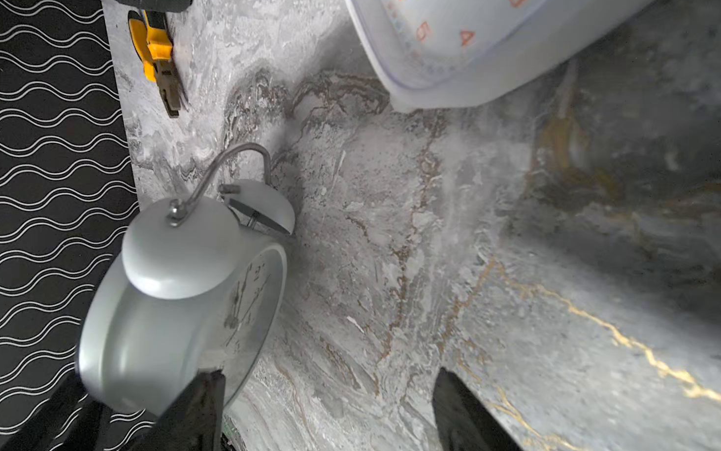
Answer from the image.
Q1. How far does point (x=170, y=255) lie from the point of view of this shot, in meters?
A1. 0.136 meters

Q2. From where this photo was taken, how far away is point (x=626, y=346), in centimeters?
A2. 11.8 centimeters

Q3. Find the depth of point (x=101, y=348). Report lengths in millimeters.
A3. 140 millimeters

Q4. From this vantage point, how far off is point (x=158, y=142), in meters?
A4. 0.410 meters

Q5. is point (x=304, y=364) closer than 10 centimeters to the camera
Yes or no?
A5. no

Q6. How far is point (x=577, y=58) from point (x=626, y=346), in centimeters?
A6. 8.7 centimeters

